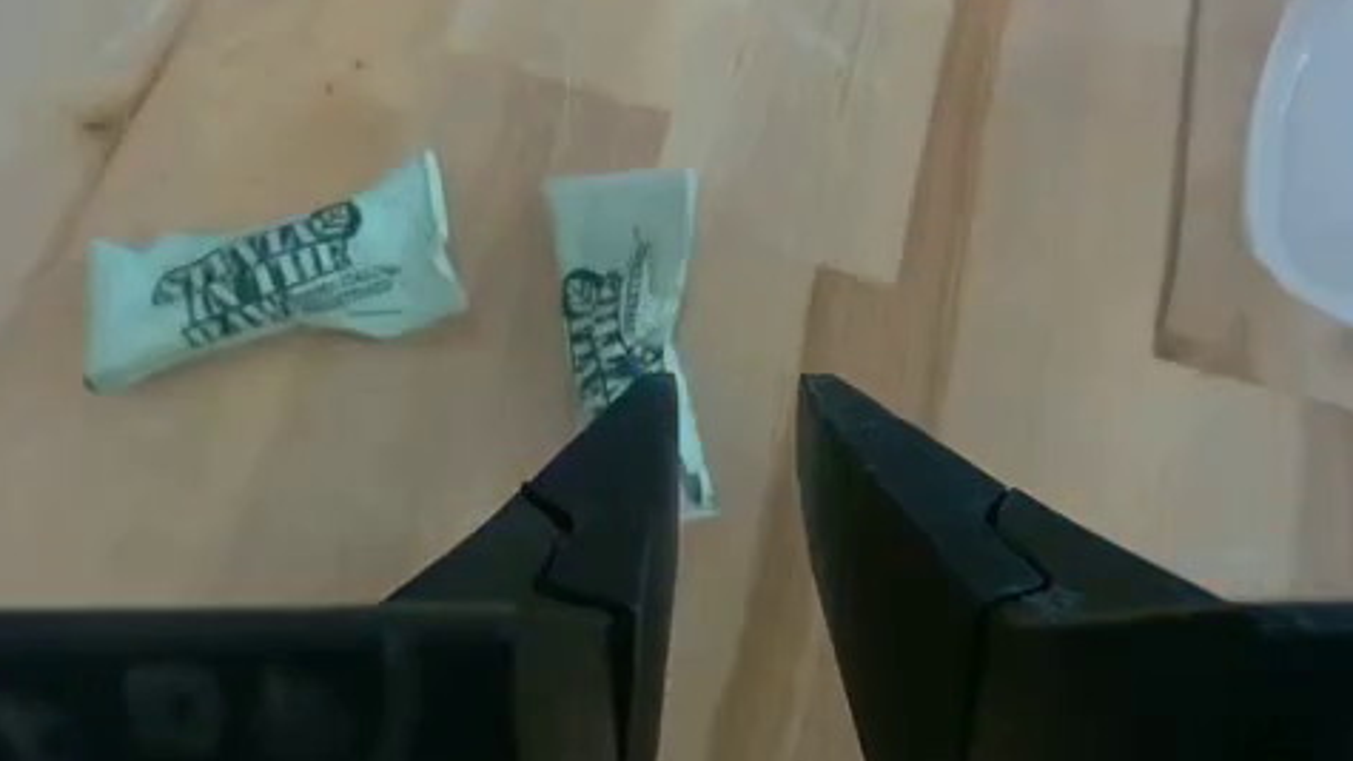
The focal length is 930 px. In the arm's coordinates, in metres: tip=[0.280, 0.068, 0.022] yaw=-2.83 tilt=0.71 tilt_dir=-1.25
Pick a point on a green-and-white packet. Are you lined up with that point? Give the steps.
Green-and-white packet: at (343, 269)
Where the gripper would land, going straight down: (740, 463)
Gap right in the image ≈ -0.059 m
Gap up in the image ≈ 0.028 m
Image right, in the arm's axes = (cos(yaw), sin(yaw)) = (cos(-2.83), sin(-2.83)) = (-0.952, -0.307)
Image up, in the arm's axes = (-sin(yaw), cos(yaw)) = (0.307, -0.952)
Move = gap right * image right + gap up * image up = -0.059 * (-0.952, -0.307) + 0.028 * (0.307, -0.952) = (0.065, -0.009) m
New position = tip + move = (0.280, 0.068) + (0.065, -0.009) = (0.345, 0.059) m
Length of the move = sqrt(0.065^2 + (-0.009)^2) = 0.066 m
Lined up (within 0.02 m)? 0.066 >= 0.02, so no
